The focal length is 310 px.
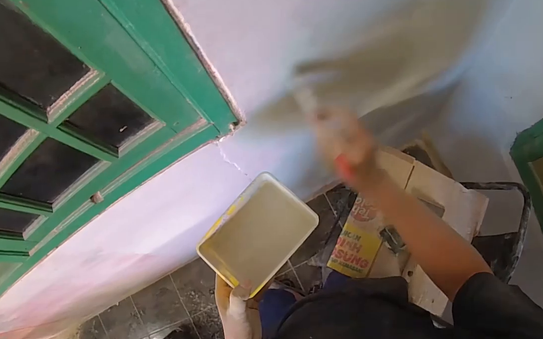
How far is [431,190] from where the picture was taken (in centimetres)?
69.2

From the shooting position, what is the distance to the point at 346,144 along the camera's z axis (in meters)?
0.428

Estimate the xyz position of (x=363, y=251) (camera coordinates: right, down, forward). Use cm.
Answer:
(21.5, 18.7, 67.4)

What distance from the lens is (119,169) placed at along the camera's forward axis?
49.2 centimetres

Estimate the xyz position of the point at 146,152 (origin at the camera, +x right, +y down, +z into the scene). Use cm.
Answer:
(-21.3, -3.4, 49.5)

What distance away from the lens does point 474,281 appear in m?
0.326

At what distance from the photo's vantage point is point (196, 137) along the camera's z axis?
20.96 inches

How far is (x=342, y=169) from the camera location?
432mm

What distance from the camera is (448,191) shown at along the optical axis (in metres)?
0.683

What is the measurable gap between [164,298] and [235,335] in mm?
1272

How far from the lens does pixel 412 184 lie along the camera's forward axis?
0.698m

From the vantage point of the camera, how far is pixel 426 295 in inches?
24.28

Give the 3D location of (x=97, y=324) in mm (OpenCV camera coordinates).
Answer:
(-1080, 896, 1473)

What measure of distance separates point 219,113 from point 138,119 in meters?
0.133
